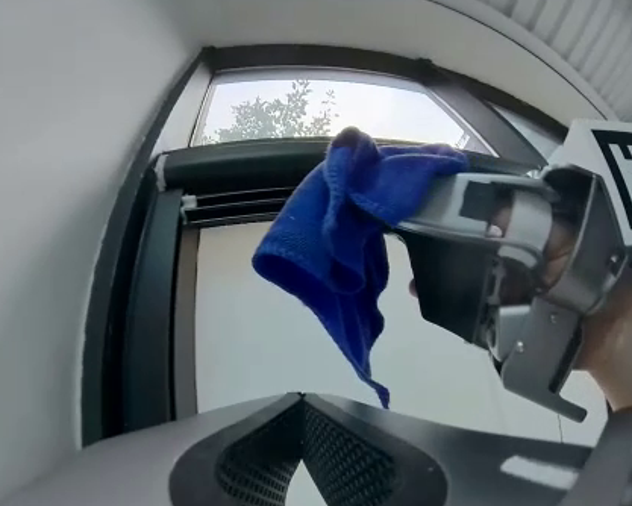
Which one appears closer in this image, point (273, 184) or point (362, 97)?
point (273, 184)

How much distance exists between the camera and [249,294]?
28.5 centimetres

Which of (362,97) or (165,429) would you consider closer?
(165,429)

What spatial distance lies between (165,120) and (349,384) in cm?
52.2

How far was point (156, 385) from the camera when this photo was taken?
14.6cm

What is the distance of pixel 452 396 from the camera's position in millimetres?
240

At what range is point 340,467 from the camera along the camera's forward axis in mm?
66

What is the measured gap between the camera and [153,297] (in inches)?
7.33

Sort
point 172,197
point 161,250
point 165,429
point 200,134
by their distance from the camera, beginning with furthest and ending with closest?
point 200,134, point 172,197, point 161,250, point 165,429

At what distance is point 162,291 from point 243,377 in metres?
0.13

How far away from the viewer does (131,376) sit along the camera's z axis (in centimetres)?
14.5

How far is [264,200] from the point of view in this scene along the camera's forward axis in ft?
0.97

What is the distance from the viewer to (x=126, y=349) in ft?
0.53

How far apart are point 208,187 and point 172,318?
16.8 cm

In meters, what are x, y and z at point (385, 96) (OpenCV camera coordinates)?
(0.304, -0.680, 0.896)

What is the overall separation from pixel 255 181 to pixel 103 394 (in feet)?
0.93

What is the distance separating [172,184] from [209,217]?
6.5 cm

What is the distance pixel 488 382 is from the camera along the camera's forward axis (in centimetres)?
25.3

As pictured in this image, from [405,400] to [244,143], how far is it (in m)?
0.38

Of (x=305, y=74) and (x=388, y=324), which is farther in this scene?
(x=305, y=74)

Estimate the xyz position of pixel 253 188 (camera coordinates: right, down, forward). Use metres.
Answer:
(-0.078, -0.084, 0.286)

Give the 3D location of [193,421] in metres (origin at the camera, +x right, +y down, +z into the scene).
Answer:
(-0.045, 0.062, 0.063)

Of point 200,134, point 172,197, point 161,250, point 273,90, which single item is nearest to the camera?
point 161,250
